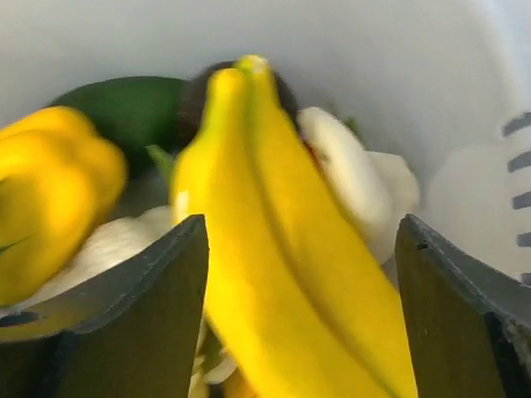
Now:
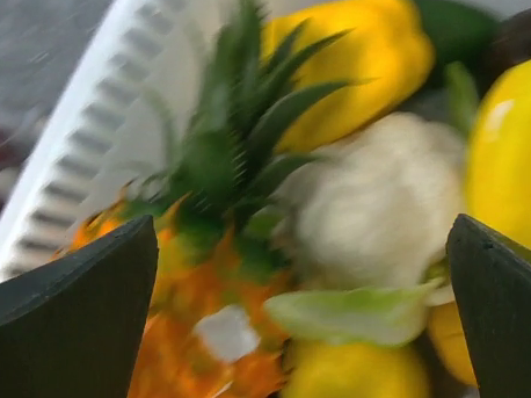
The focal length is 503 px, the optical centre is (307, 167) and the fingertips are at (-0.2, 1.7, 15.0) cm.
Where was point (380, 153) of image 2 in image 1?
[97, 274]
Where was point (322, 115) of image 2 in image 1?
[18, 260]
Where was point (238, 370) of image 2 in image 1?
out of view
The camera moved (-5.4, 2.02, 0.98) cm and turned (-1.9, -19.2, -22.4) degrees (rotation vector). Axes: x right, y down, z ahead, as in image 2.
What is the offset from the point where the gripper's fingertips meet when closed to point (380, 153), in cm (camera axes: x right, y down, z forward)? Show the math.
Match in image 1: (97, 274)
Lens distortion: small
Corrected for the turn = (97, 274) rotated by (1.9, 19.2, 22.4) degrees = (254, 199)
Disparity in x = 254 - 380 = -126 px
Pixels from centre = 254 - 307 = -53 px
Depth = (focal length × move right - pixels from centre × move ahead) / disparity = (503 × (-5.4) - (-53) × 0.98) / (-126) = (-2716.2 - (-51.94)) / (-126) = -2664.26 / (-126) = 21.1 cm
Right of the camera = (x - centre x) × depth / focal length = (380 - 307) × 21.1 / 503 = 3.1 cm
Down from the camera = (y - centre y) × depth / focal length = (153 - 167) × 21.1 / 503 = -0.6 cm
From the fingertips = (right, down, depth) - fingertips = (3.1, -0.6, 21.1) - (-0.2, 1.7, 15.0) = (3.3, -2.3, 6.1) cm
Between the fingers? no
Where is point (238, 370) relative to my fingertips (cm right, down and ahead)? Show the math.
Match in image 1: out of view, so can't triangulate
Estimated depth ≈ 16.8 cm
Right of the camera = (x - centre x) × depth / focal length = (238 - 307) × 16.8 / 503 = -2.3 cm
Down from the camera = (y - centre y) × depth / focal length = (370 - 167) × 16.8 / 503 = 6.8 cm
From the fingertips = (right, down, depth) - fingertips = (-2.3, 6.8, 16.8) - (-0.2, 1.7, 15.0) = (-2.1, 5.1, 1.8) cm
Between the fingers? no
